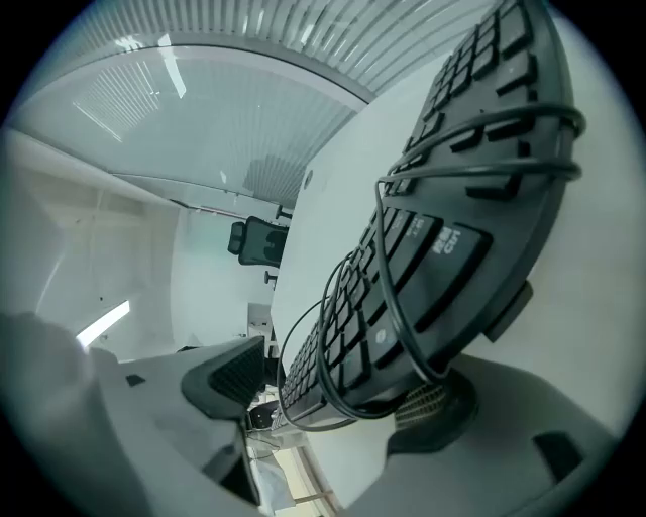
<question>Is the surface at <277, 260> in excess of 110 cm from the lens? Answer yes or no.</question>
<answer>Yes.</answer>
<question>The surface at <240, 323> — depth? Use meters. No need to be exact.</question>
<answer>About 2.92 m.</answer>
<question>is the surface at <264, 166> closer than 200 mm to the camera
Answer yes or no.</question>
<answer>No.</answer>
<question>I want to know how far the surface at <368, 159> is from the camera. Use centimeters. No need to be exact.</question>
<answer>About 18 cm.</answer>
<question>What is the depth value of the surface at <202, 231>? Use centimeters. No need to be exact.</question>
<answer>About 246 cm.</answer>
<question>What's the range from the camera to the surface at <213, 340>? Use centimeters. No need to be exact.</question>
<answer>About 269 cm.</answer>
